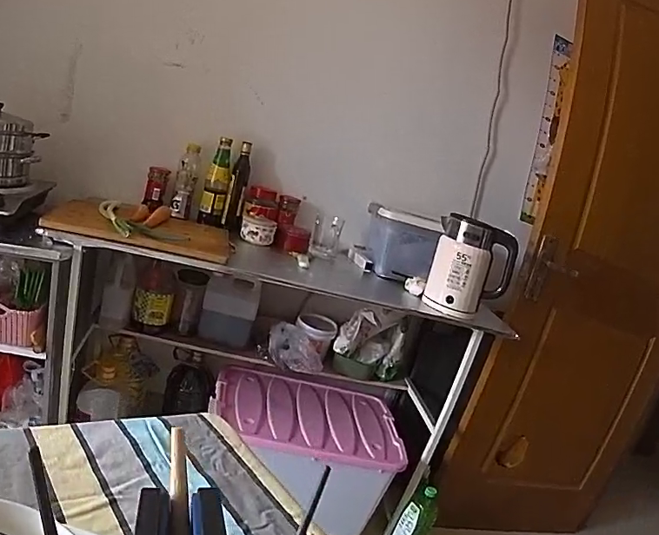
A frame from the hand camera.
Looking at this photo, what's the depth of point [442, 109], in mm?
approx. 1650 mm
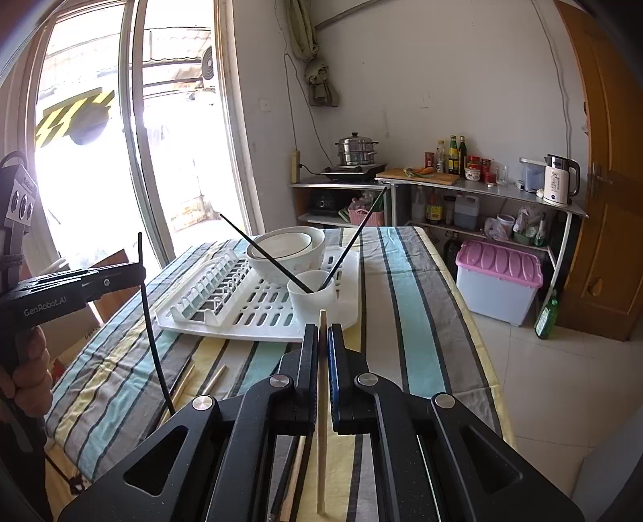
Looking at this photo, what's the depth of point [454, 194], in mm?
approx. 1390 mm
